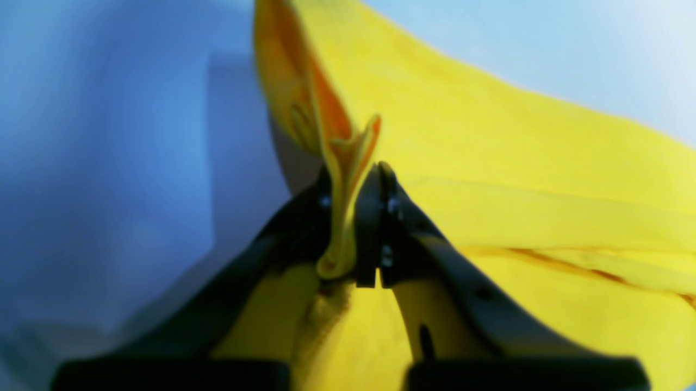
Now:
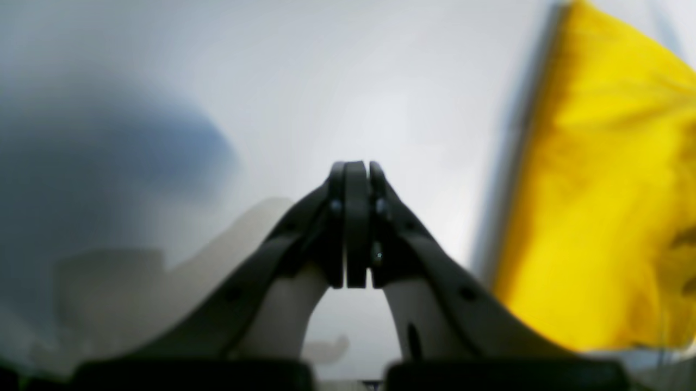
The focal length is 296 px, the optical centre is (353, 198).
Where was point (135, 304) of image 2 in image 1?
out of view
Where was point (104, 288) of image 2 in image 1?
out of view
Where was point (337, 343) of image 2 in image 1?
out of view
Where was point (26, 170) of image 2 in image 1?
[94, 345]
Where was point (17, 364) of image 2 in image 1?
out of view
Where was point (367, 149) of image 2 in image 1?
hidden
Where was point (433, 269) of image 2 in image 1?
on the gripper
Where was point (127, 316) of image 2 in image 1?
out of view
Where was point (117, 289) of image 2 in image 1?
out of view
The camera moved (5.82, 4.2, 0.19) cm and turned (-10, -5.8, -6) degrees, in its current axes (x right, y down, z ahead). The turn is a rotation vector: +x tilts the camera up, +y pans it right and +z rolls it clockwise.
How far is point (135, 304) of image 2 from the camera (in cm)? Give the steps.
In image 1: out of view, so can't triangulate
Estimated depth ≈ 15.1 cm
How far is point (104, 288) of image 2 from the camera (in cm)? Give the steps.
In image 1: out of view, so can't triangulate
Estimated depth ≈ 14.8 cm
